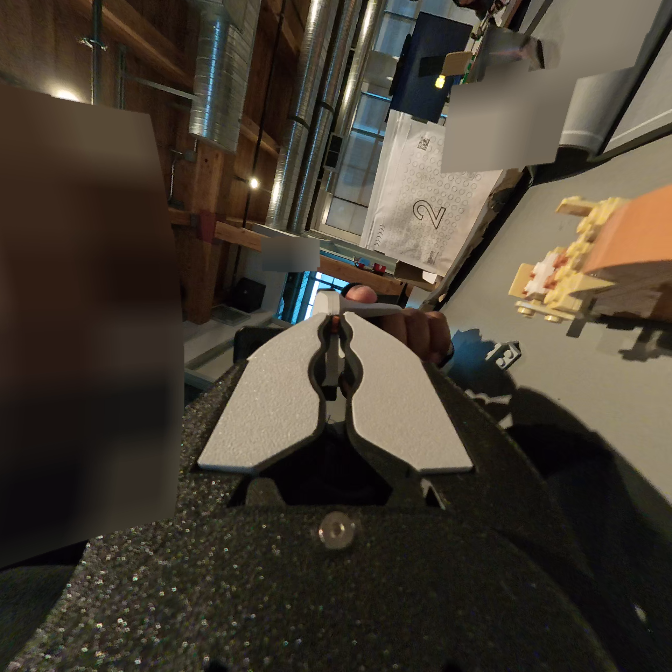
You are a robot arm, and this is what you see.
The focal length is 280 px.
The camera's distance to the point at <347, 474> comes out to 0.316 meters.
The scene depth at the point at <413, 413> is 0.077 meters.
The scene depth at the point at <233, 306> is 4.646 meters.
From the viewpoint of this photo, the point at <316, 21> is 3.817 meters away.
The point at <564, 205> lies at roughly 0.092 meters from the camera.
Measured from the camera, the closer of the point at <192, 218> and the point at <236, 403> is the point at <236, 403>.
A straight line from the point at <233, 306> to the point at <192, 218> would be 1.711 meters long.
